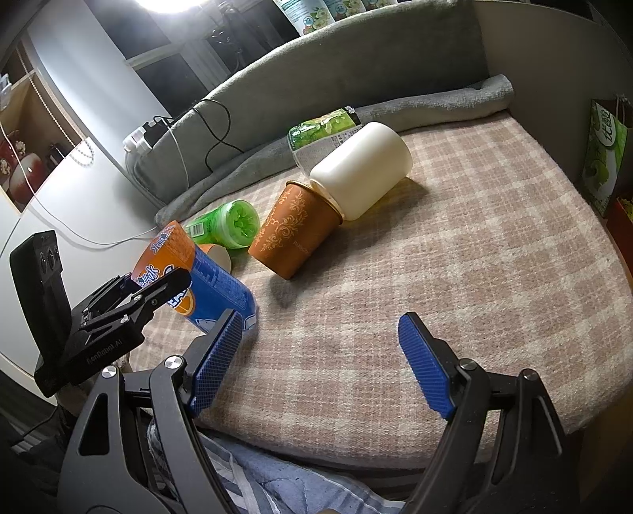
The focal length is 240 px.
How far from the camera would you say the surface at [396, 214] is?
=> 237 millimetres
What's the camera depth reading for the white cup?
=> 217 millimetres
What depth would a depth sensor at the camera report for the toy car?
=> toy car not found
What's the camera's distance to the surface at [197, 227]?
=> 324 millimetres
